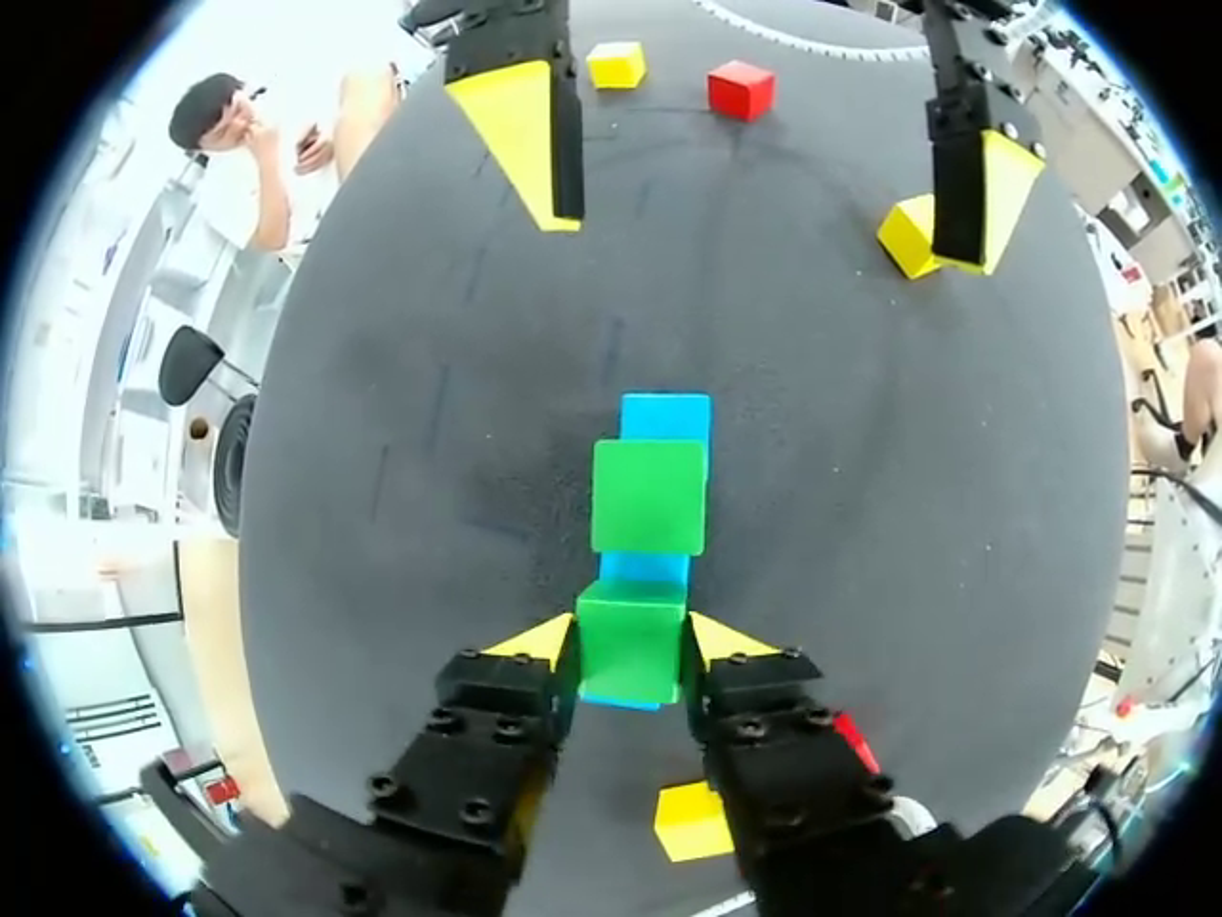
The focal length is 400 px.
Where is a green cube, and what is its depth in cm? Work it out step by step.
Position in the image: (646, 478)
Edge pixels: (594, 495), (705, 499)
Apparent size = √((705 - 594)² + (499 - 495)²) = 111 px
True size ≈ 3.0 cm
Distance from the camera = focal length · true size / apparent size = 400 · 3.0 / 111 = 10.8 cm
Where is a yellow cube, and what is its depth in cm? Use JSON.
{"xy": [905, 234], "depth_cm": 13.4}
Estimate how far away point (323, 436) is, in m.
0.200
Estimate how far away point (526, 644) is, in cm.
8.9
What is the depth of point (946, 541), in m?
0.142
